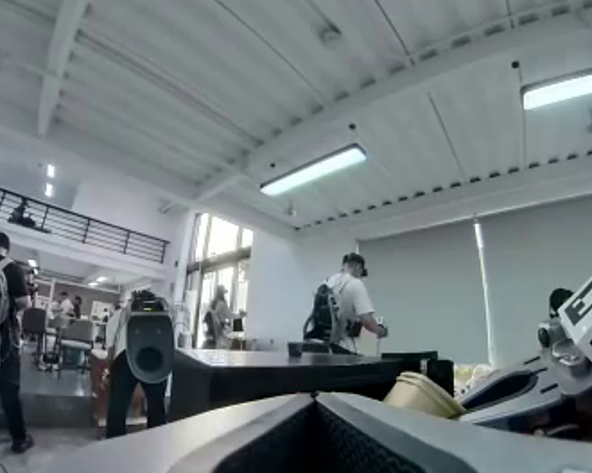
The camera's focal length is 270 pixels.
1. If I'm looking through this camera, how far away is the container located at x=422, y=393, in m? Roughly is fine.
0.20
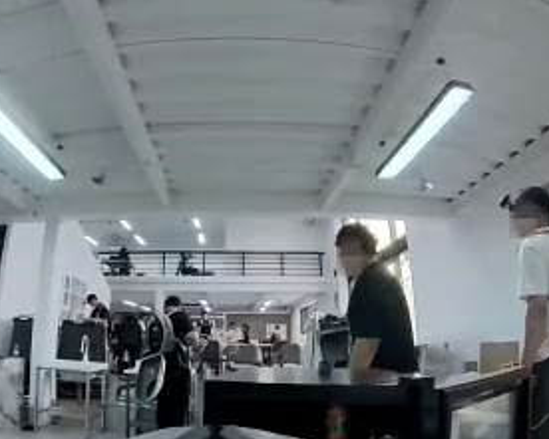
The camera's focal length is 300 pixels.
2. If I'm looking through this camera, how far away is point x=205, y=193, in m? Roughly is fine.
3.63
